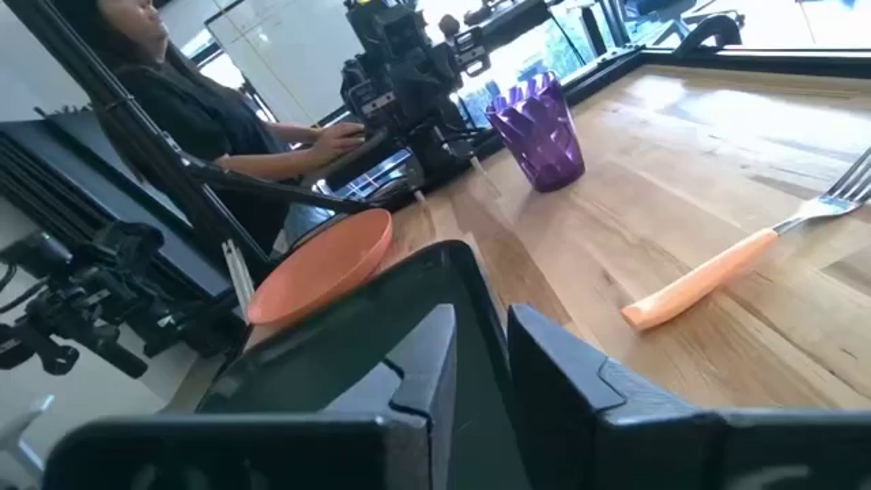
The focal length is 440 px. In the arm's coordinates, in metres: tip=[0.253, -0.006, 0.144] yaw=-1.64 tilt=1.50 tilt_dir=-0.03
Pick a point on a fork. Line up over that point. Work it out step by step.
Fork: pixel (663, 305)
Spot straight below the gripper: below the picture
Gap right in the picture ≈ 0.070 m
Gap up in the picture ≈ 0.147 m
Picture right, in the arm's axes = (cos(yaw), sin(yaw)) = (cos(-1.64), sin(-1.64)) = (-0.069, -0.998)
Picture up, in the arm's axes = (-sin(yaw), cos(yaw)) = (0.998, -0.069)
Move = gap right · picture right + gap up · picture up = 0.070 · (-0.069, -0.998) + 0.147 · (0.998, -0.069) = (0.142, -0.080) m
Goal = tip + move = (0.253, -0.006) + (0.142, -0.080) = (0.395, -0.086) m
Distance to move = √(0.142² + (-0.080)²) = 0.163 m
Lined up before moving (within 0.02 m)? 0.163 ≥ 0.02, so no
